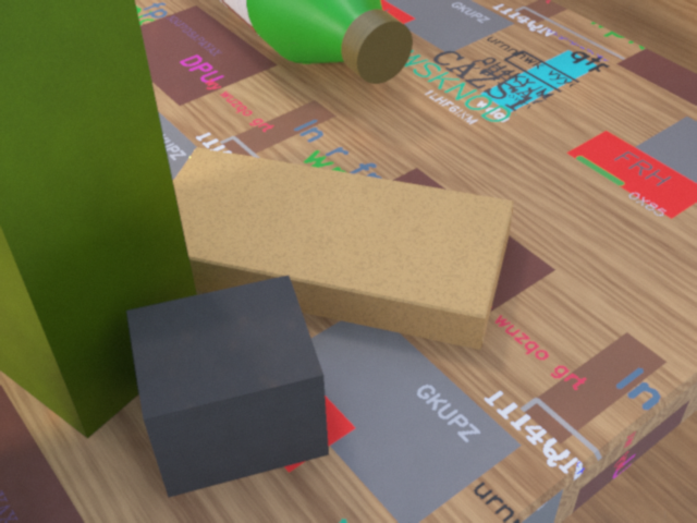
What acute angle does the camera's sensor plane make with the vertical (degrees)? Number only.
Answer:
44
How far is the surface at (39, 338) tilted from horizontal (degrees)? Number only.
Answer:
90
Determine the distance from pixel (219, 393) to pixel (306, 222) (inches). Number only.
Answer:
4.0
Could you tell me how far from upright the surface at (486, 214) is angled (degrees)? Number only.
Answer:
90
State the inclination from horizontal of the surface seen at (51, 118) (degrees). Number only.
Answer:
90
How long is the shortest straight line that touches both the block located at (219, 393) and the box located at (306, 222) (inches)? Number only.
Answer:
0.8
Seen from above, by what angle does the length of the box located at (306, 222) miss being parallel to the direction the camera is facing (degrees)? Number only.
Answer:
72
